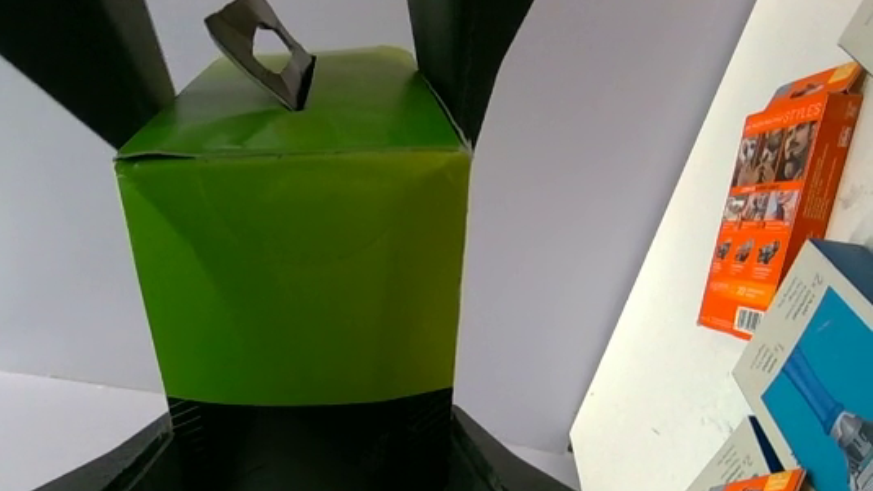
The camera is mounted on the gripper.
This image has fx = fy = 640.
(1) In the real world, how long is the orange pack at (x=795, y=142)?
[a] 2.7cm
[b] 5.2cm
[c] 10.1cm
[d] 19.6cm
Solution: d
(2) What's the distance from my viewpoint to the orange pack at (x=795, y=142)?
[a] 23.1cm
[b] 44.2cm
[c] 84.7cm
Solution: b
